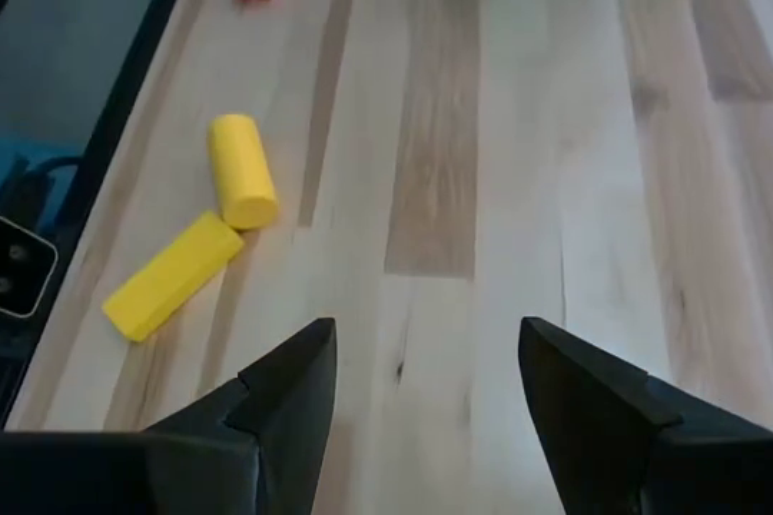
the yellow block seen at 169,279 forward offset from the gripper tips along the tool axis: 0.124 metres
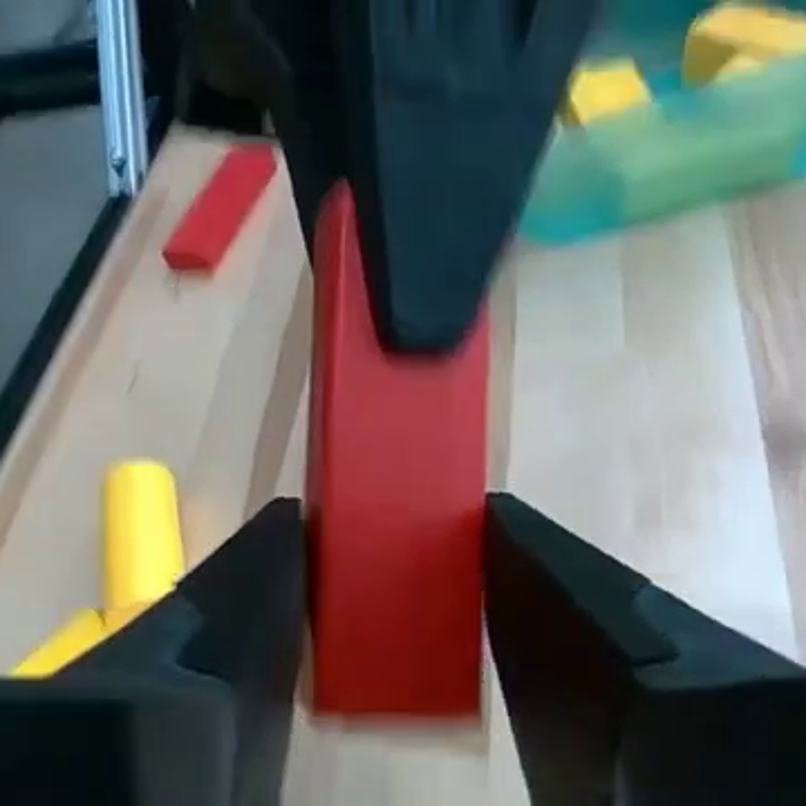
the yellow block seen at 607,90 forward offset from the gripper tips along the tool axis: 0.294 metres
